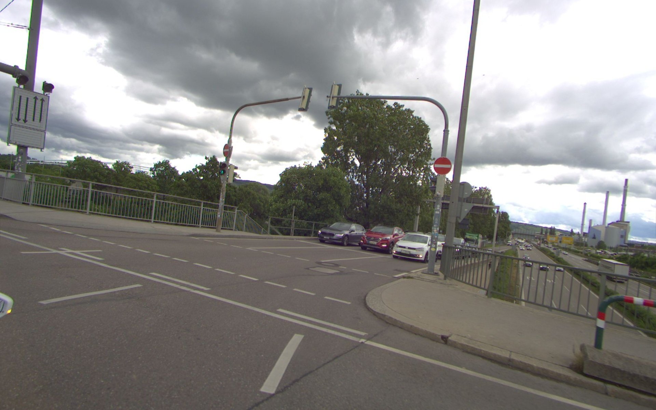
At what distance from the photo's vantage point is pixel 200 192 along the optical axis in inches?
883

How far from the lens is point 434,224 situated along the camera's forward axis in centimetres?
6784

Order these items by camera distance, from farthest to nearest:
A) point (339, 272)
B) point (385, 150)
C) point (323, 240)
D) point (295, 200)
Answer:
point (385, 150)
point (295, 200)
point (323, 240)
point (339, 272)

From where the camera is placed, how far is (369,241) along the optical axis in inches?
774

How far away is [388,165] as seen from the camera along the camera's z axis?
44.0 m

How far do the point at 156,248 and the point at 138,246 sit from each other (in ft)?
1.67

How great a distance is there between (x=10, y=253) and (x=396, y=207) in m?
38.0

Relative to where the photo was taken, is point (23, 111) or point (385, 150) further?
point (385, 150)

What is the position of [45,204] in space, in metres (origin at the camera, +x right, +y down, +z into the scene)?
(-11.58, -0.37, 13.74)

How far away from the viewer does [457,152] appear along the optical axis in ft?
41.2

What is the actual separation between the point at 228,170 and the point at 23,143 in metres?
8.87

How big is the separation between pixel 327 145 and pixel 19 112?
1322 inches

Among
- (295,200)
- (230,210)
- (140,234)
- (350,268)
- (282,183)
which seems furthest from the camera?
(295,200)

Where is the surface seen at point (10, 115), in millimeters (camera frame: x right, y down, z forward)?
(-13549, -4006, 14304)

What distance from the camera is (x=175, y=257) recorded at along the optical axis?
28.2 feet

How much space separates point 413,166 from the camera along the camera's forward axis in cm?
4853

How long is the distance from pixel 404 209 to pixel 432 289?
3618cm

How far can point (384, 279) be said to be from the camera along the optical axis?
936 centimetres

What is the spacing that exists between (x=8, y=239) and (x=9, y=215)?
4.38 meters

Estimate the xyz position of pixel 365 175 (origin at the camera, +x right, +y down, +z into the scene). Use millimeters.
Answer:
(5092, -5259, 47231)

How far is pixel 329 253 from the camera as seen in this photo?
14831mm

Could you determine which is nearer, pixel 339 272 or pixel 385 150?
pixel 339 272

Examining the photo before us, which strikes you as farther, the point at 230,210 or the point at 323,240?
the point at 230,210
